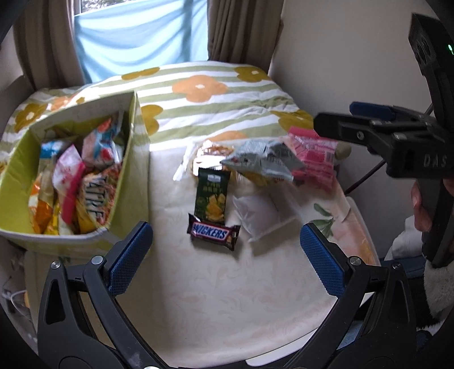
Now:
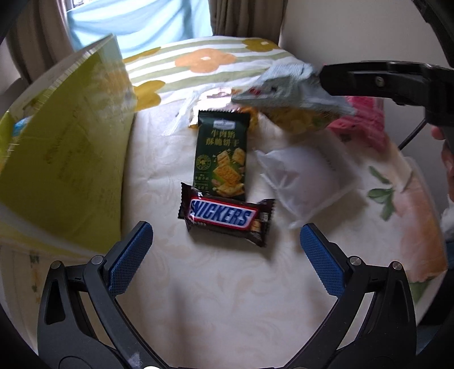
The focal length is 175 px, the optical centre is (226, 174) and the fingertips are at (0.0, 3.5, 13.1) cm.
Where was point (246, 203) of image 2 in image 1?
[224, 226]
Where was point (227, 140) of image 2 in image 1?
[215, 188]
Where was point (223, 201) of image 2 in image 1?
[211, 225]
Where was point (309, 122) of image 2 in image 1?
[264, 182]
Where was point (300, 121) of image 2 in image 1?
[260, 179]
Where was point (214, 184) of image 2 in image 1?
[206, 214]
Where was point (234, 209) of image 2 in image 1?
[218, 230]
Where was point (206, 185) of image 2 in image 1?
[202, 215]
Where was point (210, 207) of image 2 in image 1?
[204, 227]
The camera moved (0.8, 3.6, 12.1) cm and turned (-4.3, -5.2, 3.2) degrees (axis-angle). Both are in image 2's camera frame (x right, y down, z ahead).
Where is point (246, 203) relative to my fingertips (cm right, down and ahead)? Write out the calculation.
Same point in image 1: (224, 226)
Lens distortion: too large to triangulate
Depth: about 14.3 cm
Right of the camera = (x - centre x) * depth / focal length = (246 - 226) * 14.3 / 175 = 1.6 cm
Down from the camera = (y - centre y) * depth / focal length = (203 - 174) * 14.3 / 175 = 2.4 cm
Offset = (right, down, depth) - fingertips = (1.6, 2.4, 14.3) - (0.0, 3.5, 13.1) = (1.6, -1.1, 1.2) cm
Would the fingertips close on that exact spot? maybe
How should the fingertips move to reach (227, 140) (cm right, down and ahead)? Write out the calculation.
Same point in image 1: (215, 188)
Lens distortion: small
With the camera's turn undone = (215, 188) rotated by (4.3, 5.2, -3.2) degrees = (231, 175)
Parallax in y = 175 - 140 = 35 px
Pixels from centre = 175 - 174 = 1 px
Depth = (focal length * move down - pixels from centre * move ahead) / parallax = (175 * 3.6 - 1 * 12.1) / 35 = (630 - 12.1) / 35 = 617.9 / 35 = 17.7 cm
Right of the camera = (x - centre x) * depth / focal length = (227 - 226) * 17.7 / 175 = 0.1 cm
Down from the camera = (y - centre y) * depth / focal length = (140 - 174) * 17.7 / 175 = -3.4 cm
Offset = (right, down, depth) - fingertips = (0.1, -3.4, 17.7) - (0.0, 3.5, 13.1) = (0.1, -6.9, 4.6) cm
Would the fingertips close on that exact spot? no
